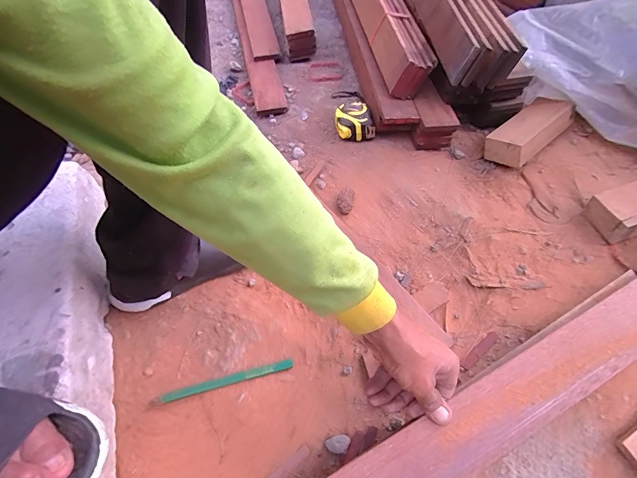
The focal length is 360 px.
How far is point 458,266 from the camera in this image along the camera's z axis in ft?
1.741

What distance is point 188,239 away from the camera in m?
0.440

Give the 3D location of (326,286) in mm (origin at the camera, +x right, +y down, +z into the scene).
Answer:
(7, 38, 292)

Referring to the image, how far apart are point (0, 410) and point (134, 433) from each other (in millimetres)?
151

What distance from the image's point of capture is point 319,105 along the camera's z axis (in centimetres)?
75.7

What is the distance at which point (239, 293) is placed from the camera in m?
0.536

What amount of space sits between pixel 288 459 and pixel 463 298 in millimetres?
304

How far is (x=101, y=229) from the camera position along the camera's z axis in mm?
434

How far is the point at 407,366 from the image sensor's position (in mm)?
327

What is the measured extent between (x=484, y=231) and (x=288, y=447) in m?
0.417

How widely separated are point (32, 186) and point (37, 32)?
0.221m

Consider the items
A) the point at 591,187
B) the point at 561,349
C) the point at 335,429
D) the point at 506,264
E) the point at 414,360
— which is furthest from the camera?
the point at 591,187

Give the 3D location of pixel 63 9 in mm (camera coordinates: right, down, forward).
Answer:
(-113, -102, 169)

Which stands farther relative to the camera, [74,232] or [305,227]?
[74,232]

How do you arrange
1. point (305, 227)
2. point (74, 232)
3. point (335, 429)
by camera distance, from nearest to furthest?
point (305, 227) → point (335, 429) → point (74, 232)

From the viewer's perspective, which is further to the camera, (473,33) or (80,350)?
(473,33)

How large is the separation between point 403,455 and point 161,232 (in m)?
0.351

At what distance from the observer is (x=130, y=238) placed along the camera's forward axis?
431 mm

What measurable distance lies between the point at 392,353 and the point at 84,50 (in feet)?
0.998

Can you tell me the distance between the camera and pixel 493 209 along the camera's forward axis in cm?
59.2

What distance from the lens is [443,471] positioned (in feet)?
1.084

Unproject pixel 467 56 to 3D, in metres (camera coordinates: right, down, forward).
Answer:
(0.232, -0.283, 0.552)
